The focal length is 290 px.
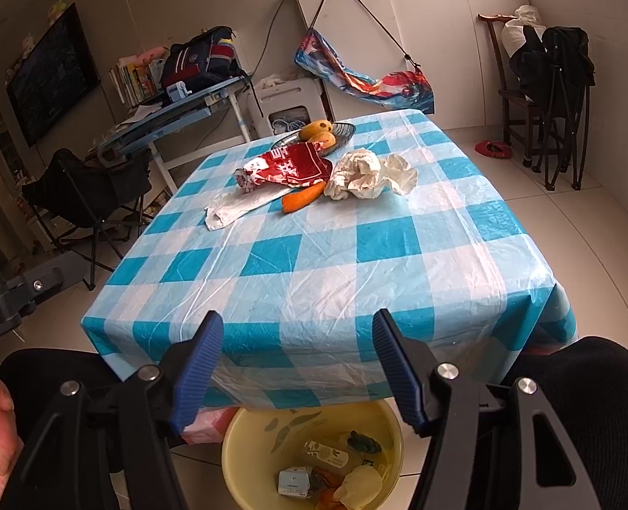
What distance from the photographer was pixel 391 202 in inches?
11.38

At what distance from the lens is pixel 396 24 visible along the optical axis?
3.007 ft

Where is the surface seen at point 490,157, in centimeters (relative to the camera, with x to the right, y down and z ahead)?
(82.4, -44.0, 109.6)

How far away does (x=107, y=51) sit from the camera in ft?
3.624

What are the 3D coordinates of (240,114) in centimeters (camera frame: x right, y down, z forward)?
(-35.6, -69.1, 126.6)

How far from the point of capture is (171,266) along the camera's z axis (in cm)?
31.0

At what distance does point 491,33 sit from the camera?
2.765 feet

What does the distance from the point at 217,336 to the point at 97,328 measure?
26.8cm

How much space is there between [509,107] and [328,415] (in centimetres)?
150.8

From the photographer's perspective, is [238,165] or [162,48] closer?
[238,165]

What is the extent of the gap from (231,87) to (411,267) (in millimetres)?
1253

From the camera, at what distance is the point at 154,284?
29.2 cm

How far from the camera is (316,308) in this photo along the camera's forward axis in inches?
8.17

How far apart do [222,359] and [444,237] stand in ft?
0.708

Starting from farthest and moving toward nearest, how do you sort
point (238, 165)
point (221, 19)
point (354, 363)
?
1. point (221, 19)
2. point (238, 165)
3. point (354, 363)

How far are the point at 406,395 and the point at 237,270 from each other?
224mm

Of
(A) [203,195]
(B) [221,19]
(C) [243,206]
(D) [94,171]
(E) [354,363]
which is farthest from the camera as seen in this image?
(B) [221,19]

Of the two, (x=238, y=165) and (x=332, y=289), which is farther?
(x=238, y=165)

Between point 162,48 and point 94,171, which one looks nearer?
point 94,171

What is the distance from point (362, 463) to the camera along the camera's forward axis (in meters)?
0.396

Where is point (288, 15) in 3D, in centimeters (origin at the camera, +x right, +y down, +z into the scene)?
(-10.7, -120.2, 107.2)

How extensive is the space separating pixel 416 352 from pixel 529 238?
0.188m

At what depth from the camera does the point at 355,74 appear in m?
1.077
